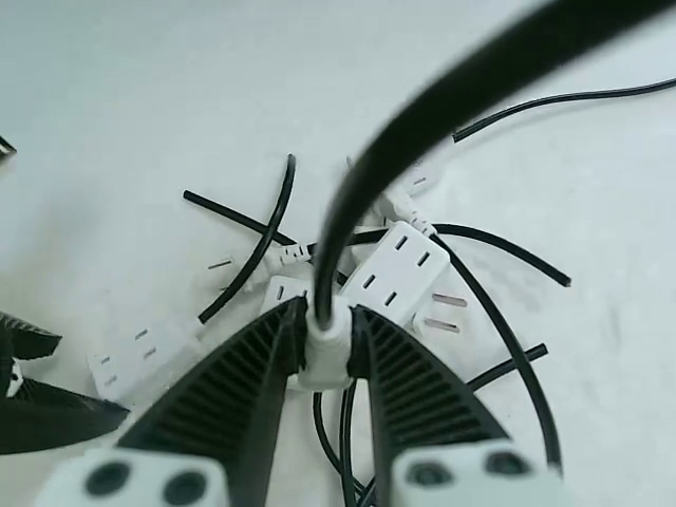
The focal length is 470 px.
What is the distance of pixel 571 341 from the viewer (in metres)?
0.210

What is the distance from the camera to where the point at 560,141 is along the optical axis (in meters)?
0.257

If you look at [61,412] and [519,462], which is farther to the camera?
[61,412]

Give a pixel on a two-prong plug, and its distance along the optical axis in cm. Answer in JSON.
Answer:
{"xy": [443, 325], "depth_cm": 22.0}

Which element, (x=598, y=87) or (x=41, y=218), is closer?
(x=598, y=87)

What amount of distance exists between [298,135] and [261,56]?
0.267 feet

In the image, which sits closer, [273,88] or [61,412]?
[61,412]

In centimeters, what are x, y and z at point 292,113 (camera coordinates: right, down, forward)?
(-3.6, -8.9, 30.3)

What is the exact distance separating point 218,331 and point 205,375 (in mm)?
150

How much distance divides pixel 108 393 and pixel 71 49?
11.64 inches

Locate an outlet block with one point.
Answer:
(138,360)

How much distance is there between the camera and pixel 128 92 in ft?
1.126

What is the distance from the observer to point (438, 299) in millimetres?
228

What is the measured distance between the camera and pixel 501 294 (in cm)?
22.5

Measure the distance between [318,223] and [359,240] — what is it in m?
0.033

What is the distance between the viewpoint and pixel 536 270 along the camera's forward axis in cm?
22.7

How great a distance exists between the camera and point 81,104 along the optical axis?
34.7 cm

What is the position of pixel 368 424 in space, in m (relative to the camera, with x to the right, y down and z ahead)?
(0.009, 0.075, 0.210)

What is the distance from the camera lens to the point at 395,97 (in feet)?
0.962
